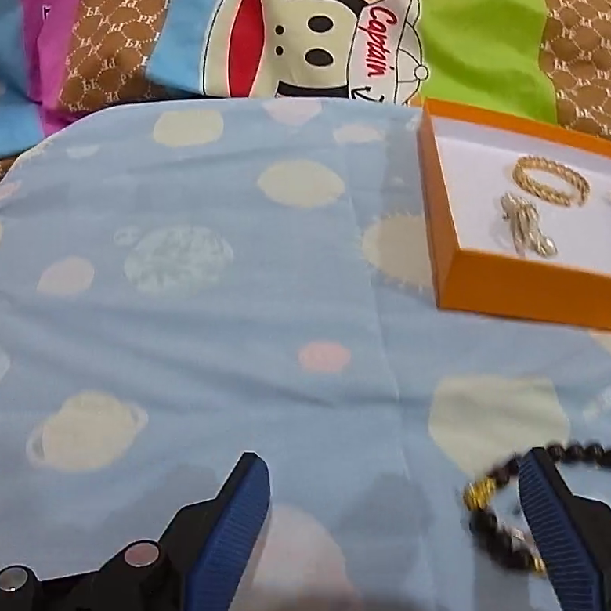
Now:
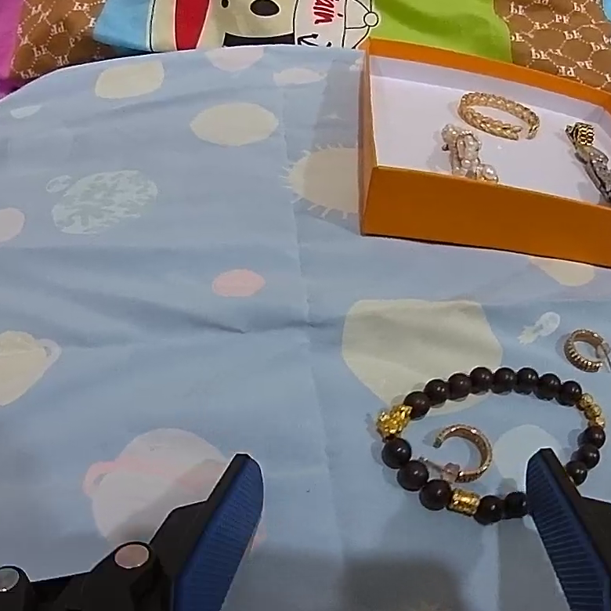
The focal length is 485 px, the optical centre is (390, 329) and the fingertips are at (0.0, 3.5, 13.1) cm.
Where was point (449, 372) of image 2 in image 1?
[527, 447]
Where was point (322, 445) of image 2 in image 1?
[416, 517]
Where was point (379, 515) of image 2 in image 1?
[470, 580]
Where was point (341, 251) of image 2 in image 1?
[420, 326]
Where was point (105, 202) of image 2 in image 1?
[180, 261]
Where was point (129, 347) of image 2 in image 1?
[217, 416]
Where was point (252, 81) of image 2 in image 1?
[314, 138]
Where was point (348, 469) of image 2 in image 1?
[440, 539]
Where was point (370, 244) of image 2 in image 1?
[446, 318]
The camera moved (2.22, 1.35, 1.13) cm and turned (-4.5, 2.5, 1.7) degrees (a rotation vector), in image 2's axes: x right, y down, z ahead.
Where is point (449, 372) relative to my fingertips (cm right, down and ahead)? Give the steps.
Same point in image 1: (527, 447)
Lens distortion: too large to triangulate
Estimated depth ≈ 15.7 cm
Right of the camera = (x - centre x) · depth / focal length = (449 - 390) · 15.7 / 485 = 1.9 cm
Down from the camera = (y - centre y) · depth / focal length = (372 - 329) · 15.7 / 485 = 1.4 cm
From the fingertips = (right, down, depth) - fingertips = (1.9, 1.4, 15.7) - (0.0, 3.5, 13.1) = (1.9, -2.1, 2.6) cm
Between the fingers? no
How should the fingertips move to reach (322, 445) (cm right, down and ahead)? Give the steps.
Same point in image 1: (416, 517)
Lens distortion: small
With the camera's turn undone = (416, 517) rotated by (4.5, -2.5, -1.7) degrees = (399, 474)
Shift in x = 399 - 322 = 77 px
Pixels from centre = 399 - 390 = 9 px
Depth = (focal length · move right - pixels from centre · move ahead) / shift = (485 · 2.22 - 9 · 1.13) / 77 = (1076.7 - 10.17) / 77 = 1066.53 / 77 = 13.9 cm
Right of the camera = (x - centre x) · depth / focal length = (322 - 390) · 13.9 / 485 = -1.9 cm
Down from the camera = (y - centre y) · depth / focal length = (445 - 329) · 13.9 / 485 = 3.3 cm
From the fingertips = (right, down, depth) - fingertips = (-1.9, 3.3, 13.9) - (0.0, 3.5, 13.1) = (-1.9, -0.2, 0.8) cm
Between the fingers? maybe
